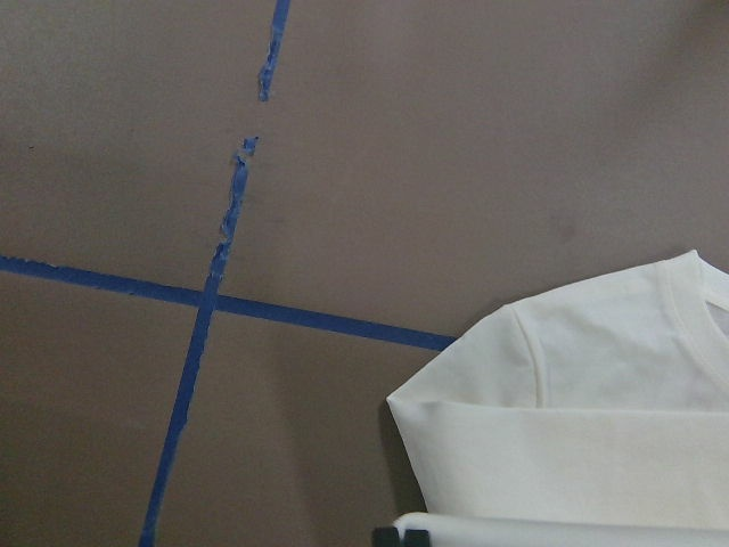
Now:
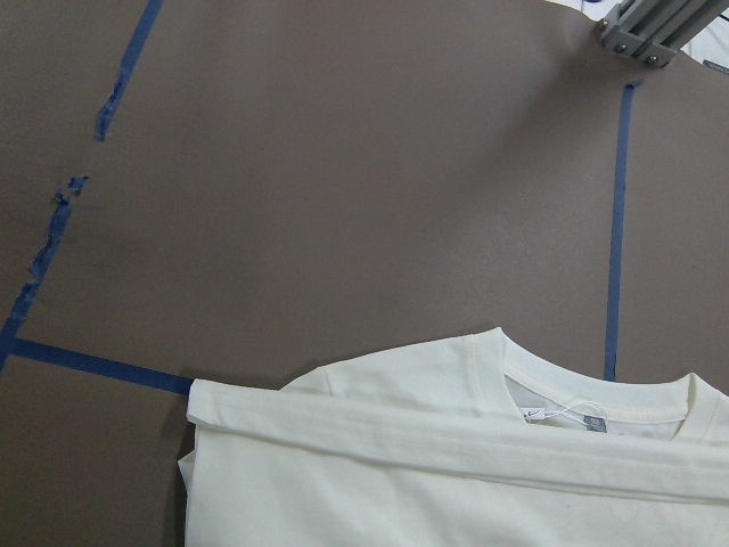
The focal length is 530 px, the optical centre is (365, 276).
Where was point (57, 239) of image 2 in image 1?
[240, 199]
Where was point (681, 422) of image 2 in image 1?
out of view
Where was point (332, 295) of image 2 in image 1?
[508, 231]
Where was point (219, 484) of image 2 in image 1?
[420, 424]
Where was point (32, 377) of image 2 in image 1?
[236, 330]
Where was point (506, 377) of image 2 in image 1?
[708, 304]
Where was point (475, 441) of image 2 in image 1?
[681, 373]
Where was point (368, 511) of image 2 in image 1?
[572, 447]
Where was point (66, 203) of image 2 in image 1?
[243, 164]
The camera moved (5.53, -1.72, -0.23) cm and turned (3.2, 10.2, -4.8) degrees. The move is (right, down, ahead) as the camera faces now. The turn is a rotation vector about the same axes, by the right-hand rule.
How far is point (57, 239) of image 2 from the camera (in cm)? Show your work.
In image 1: (240, 199)
Lens distortion: small
Corrected for the turn = (240, 199) rotated by (-3.2, -10.2, 4.8) degrees = (143, 211)
Parallax in x = 143 − 57 = 86 px
Pixels from centre = 143 − 365 = -222 px
Depth = (focal length × move right − pixels from centre × move ahead) / parallax = (530 × 5.53 − (-222) × (-0.23)) / 86 = (2930.9 − 51.06) / 86 = 2879.84 / 86 = 33.5 cm
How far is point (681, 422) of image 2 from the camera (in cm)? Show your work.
In image 1: out of view, so can't triangulate
Depth by eye ≈ 39.7 cm
